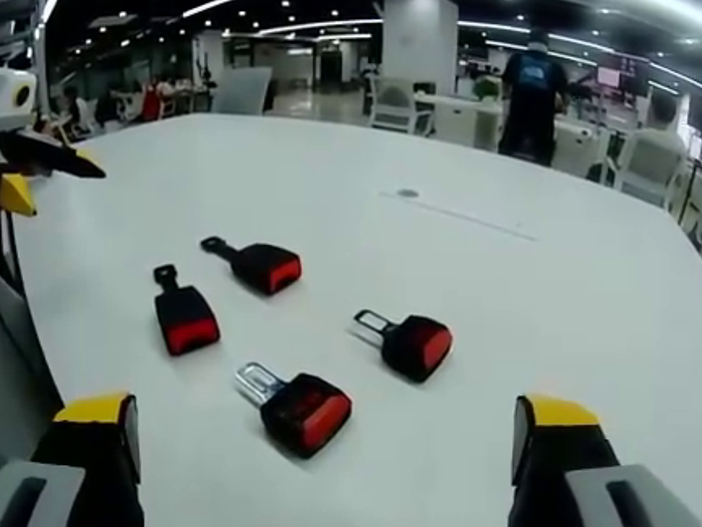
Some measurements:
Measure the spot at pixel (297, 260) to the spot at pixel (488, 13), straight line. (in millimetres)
6307
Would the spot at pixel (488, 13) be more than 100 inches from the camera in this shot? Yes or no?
Yes.
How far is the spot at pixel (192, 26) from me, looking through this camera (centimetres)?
512.9
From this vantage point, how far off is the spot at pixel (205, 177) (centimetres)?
72.3
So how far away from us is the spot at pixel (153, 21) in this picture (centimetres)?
464.3
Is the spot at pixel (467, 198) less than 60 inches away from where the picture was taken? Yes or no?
Yes.
